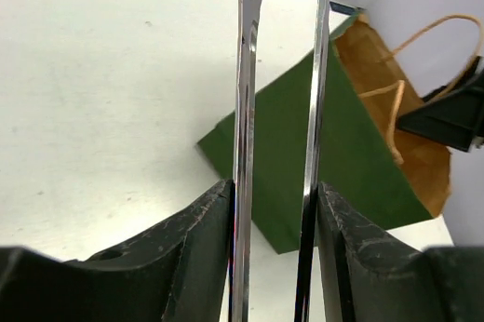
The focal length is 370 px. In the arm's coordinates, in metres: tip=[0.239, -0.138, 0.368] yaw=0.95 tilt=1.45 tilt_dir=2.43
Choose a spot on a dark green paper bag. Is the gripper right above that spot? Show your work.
Dark green paper bag: pixel (357, 164)
Spot straight below the gripper: (99, 297)
Offset right in the image: about 0.178 m
Offset up in the image: about 0.119 m
Image right, in the arm's axes = (cos(yaw), sin(yaw)) = (cos(0.95), sin(0.95)) = (0.582, 0.813)
Image up, in the arm's axes = (-sin(yaw), cos(yaw)) = (-0.813, 0.582)
Move = offset right * image right + offset up * image up = 0.178 * (0.582, 0.813) + 0.119 * (-0.813, 0.582) = (0.007, 0.214) m
Target = tip + move = (0.239, -0.138) + (0.007, 0.214) = (0.246, 0.076) m
Length of the move = sqrt(0.007^2 + 0.214^2) = 0.214 m
Lined up (within 0.02 m)? 0.214 >= 0.02, so no
